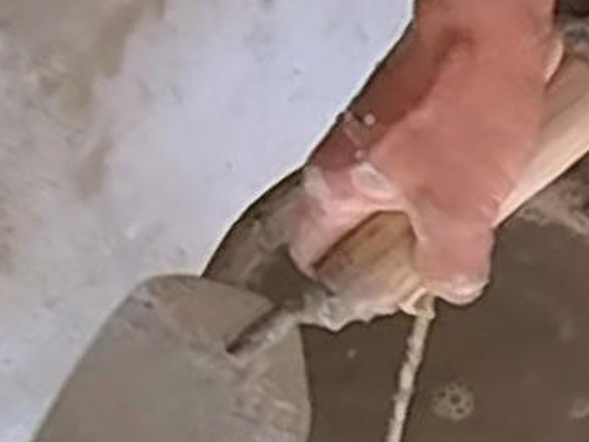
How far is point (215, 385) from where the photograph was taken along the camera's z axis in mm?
488

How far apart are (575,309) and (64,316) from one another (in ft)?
2.449

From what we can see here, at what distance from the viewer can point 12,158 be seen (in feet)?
3.417

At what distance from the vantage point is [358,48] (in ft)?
4.659

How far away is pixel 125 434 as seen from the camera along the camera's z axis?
0.485m

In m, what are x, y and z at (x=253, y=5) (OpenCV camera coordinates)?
(-0.040, -0.209, 1.222)

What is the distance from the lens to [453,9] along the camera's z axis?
1.288 feet

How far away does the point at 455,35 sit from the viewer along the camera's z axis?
0.394m

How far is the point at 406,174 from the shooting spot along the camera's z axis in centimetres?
40.8

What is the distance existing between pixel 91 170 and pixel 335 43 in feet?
1.181

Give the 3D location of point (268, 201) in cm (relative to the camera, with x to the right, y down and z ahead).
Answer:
(-1.4, -1.0, 66.2)

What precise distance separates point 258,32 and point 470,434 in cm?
77.2

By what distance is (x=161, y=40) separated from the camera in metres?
1.112

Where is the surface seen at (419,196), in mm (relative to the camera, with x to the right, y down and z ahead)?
(41, -8, 409)

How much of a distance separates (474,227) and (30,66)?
25.31 inches

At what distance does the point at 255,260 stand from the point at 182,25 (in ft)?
1.672

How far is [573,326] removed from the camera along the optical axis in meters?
0.640
